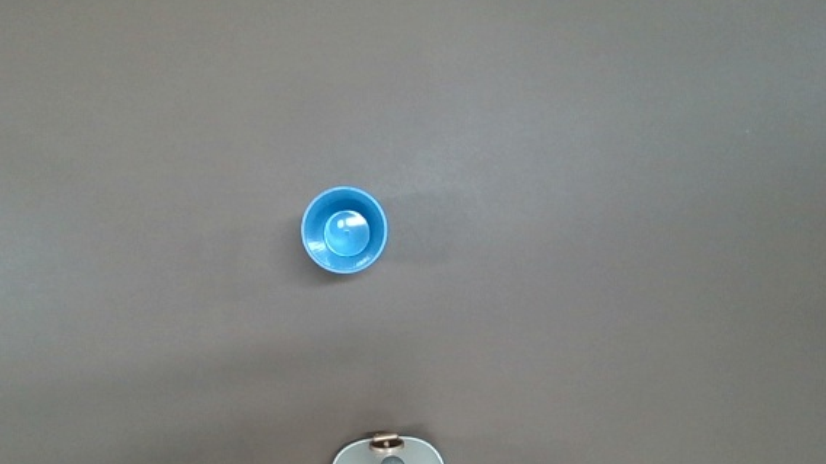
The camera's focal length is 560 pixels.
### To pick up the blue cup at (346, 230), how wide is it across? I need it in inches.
Approximately 3.4 inches

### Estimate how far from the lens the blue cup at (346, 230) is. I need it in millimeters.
Approximately 601 millimeters

